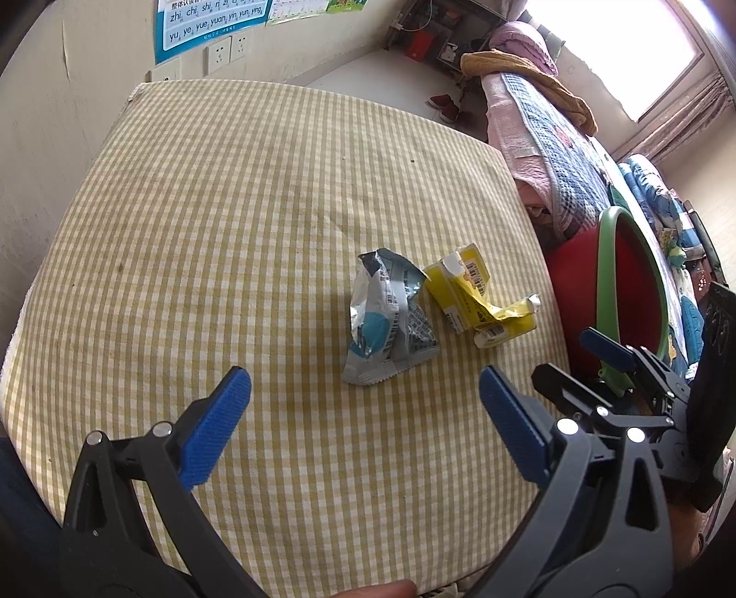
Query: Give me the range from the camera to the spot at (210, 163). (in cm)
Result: 20.7 cm.
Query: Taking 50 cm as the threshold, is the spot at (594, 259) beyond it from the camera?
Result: No.
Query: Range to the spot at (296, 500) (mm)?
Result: 137 mm.
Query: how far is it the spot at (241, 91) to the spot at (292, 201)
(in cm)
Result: 19.2 cm.
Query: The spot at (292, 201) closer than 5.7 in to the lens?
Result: No.
